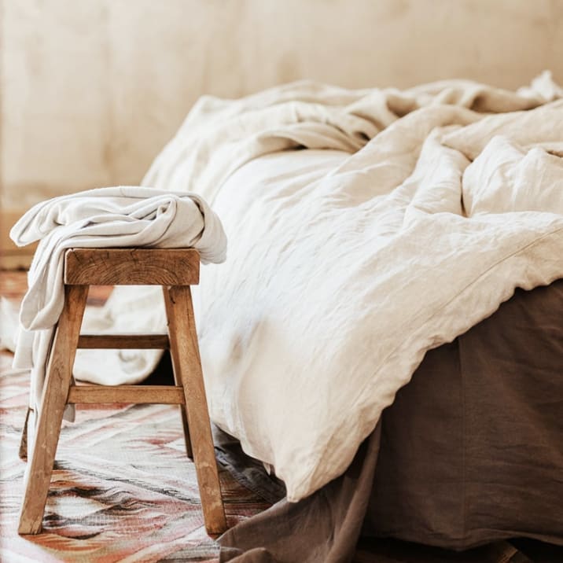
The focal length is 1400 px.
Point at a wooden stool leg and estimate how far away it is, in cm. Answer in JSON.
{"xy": [51, 410], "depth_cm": 243.4}
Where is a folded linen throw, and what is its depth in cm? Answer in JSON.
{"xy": [97, 232], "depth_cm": 239.0}
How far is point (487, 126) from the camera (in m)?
3.033
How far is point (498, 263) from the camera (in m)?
2.282
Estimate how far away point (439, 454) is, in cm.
227.1
